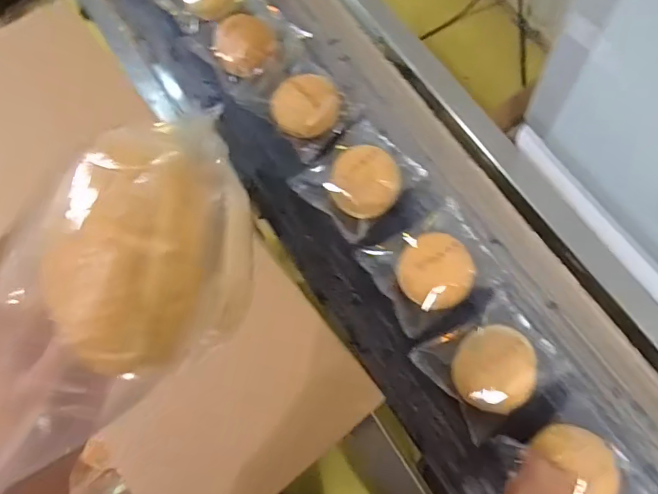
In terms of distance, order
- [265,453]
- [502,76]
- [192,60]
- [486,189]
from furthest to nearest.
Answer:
[502,76] > [192,60] > [486,189] > [265,453]

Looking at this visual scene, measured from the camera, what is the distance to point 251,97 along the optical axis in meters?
0.767

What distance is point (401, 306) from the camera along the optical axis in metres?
0.618

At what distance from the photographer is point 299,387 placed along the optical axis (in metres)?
0.441

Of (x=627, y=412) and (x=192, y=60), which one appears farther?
(x=192, y=60)

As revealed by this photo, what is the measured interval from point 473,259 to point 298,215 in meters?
0.254

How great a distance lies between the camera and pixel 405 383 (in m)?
0.620

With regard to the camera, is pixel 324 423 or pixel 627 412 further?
pixel 627 412

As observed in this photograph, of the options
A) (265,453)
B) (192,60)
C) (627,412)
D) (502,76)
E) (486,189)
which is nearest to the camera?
(265,453)

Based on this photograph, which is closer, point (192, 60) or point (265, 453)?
point (265, 453)

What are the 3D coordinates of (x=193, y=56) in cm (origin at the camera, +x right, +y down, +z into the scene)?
(-21.5, -30.4, 80.7)

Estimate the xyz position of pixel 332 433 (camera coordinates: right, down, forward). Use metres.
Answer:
(0.004, 0.164, 0.435)

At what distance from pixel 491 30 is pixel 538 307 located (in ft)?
4.227

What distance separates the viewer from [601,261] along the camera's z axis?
0.632m

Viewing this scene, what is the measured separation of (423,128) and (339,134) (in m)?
0.125

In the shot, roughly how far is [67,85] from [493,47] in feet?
4.468

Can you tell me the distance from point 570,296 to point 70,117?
0.763 meters

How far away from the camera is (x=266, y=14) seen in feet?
2.648

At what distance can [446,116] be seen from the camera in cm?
72.2

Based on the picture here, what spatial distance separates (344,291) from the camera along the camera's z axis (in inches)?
26.87

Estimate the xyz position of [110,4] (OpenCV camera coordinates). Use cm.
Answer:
(-38.0, -42.5, 89.5)

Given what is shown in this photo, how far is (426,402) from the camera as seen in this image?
61.5 centimetres

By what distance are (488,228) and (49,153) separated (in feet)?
2.148
